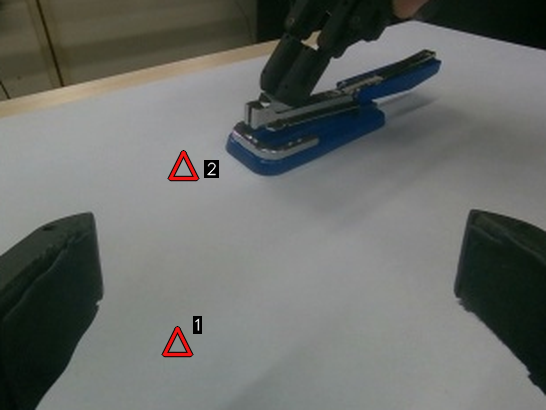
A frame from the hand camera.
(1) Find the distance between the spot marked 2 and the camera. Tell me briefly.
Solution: Roughly 27.3 centimetres.
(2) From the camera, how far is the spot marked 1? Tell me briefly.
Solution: Maybe 16.6 centimetres.
